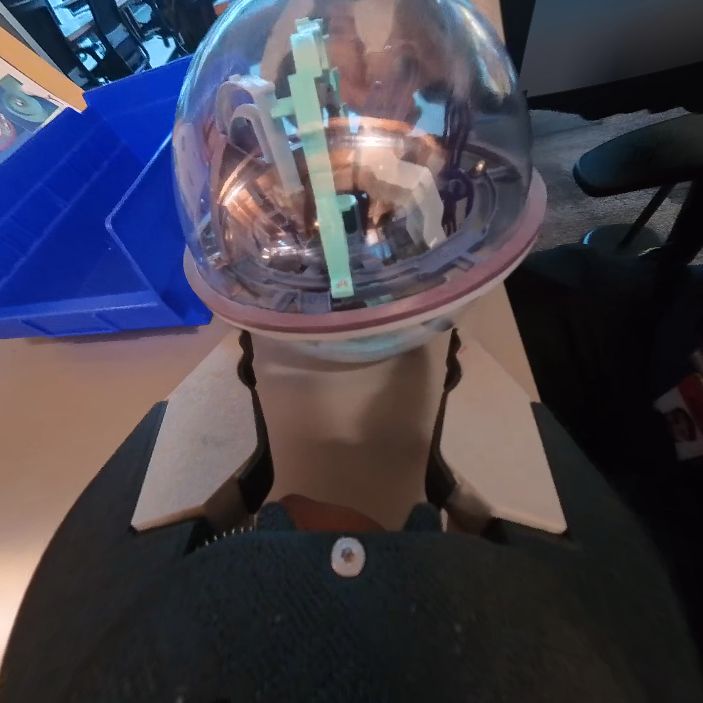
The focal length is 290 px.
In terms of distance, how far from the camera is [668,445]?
0.839 feet

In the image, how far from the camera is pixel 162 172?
196 mm

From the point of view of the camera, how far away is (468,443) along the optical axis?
0.074 metres

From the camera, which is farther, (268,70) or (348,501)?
(348,501)

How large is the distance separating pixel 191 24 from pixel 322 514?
2.383 m

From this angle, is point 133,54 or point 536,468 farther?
point 133,54

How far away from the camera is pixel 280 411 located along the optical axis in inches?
7.65

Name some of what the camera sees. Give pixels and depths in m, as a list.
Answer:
- tan table (76,399): 0.245 m
- maze ball (353,159): 0.079 m
- blue bin (76,228): 0.322 m

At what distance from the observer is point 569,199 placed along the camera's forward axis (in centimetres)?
120.9

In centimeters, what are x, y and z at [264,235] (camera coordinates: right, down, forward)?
(-2.6, -3.4, 8.7)

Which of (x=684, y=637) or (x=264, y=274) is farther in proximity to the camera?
(x=264, y=274)

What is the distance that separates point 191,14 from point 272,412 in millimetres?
2292

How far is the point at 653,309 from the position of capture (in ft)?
1.002

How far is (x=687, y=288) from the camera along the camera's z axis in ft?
1.005

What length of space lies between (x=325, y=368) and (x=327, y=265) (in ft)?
0.410

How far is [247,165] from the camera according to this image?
0.086 m

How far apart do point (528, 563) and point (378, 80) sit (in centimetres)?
11.6

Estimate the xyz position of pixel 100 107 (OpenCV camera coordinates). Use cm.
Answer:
(-29.8, -29.0, 35.1)
